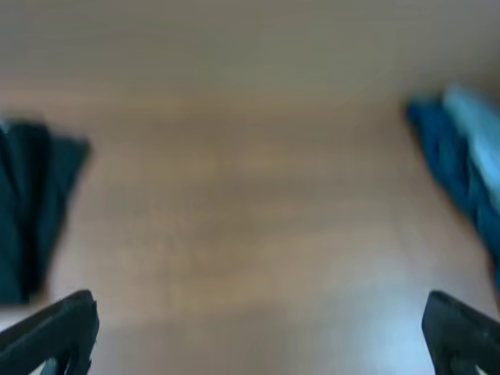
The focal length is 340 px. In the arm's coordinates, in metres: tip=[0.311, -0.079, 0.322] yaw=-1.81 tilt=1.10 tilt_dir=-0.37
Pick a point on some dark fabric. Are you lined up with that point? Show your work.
Dark fabric: at (2, 173)
Going straight down, the gripper lands: below the image
Offset right in the image ≈ -0.238 m
Offset up in the image ≈ 0.209 m
Image right, in the arm's axes = (cos(yaw), sin(yaw)) = (cos(-1.81), sin(-1.81)) = (-0.237, -0.972)
Image up, in the arm's axes = (-sin(yaw), cos(yaw)) = (0.972, -0.237)
Move = offset right * image right + offset up * image up = -0.238 * (-0.237, -0.972) + 0.209 * (0.972, -0.237) = (0.260, 0.182) m
Target = tip + move = (0.311, -0.079) + (0.260, 0.182) = (0.571, 0.103) m
Length of the move = sqrt(0.260^2 + 0.182^2) = 0.317 m
Lined up (within 0.02 m)? 0.317 >= 0.02, so no
